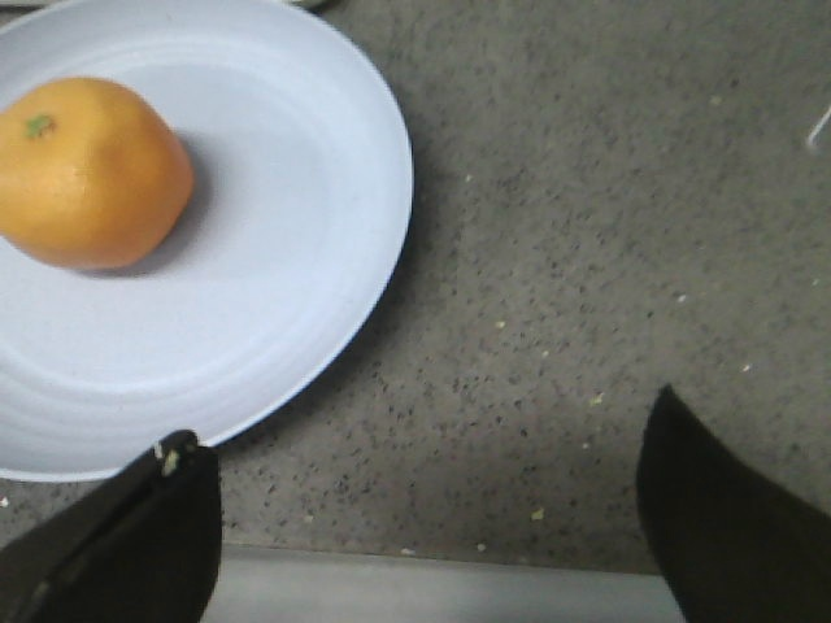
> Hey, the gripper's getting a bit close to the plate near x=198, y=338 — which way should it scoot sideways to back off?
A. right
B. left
A
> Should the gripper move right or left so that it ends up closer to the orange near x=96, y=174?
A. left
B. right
A
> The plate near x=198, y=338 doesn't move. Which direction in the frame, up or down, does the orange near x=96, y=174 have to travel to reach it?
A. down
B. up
A
